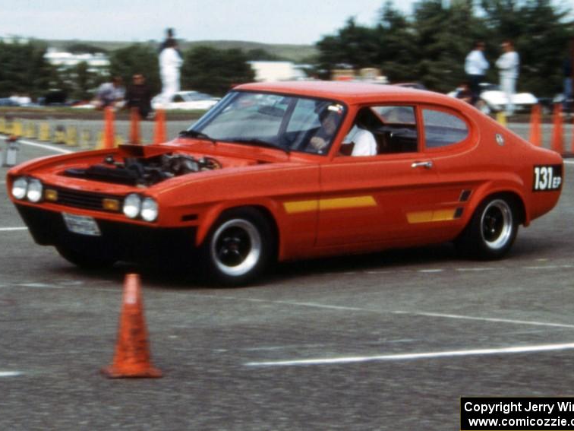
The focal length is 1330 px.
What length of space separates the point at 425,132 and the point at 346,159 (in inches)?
36.7

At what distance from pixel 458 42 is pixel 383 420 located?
58487mm

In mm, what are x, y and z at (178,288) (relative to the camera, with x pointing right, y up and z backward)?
(-744, -498, -9089)

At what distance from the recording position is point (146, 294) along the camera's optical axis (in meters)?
8.81

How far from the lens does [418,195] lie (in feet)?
33.0

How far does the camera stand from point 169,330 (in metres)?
7.53

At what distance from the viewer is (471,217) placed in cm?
1053

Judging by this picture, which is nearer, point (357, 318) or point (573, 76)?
point (357, 318)

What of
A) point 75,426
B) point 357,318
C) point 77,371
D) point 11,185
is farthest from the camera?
point 11,185

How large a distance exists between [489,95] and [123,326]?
155 feet

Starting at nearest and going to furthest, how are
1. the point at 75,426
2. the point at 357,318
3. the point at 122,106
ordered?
the point at 75,426
the point at 357,318
the point at 122,106

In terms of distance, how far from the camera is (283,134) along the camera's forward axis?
9.79 m

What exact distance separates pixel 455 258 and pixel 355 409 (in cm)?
535

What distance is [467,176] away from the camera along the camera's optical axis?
10.4 meters

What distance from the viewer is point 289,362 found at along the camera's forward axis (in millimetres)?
6692

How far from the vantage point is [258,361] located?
6.69 meters

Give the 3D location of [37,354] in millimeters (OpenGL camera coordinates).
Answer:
(-1258, -701, -6706)

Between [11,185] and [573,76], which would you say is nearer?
[11,185]

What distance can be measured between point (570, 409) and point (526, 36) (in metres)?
49.3

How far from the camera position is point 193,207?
28.4 ft

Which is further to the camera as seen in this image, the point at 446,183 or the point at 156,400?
the point at 446,183

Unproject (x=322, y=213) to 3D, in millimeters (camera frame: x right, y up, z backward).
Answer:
(251, 11, -9455)

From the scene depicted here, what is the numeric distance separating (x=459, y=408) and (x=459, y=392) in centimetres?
32
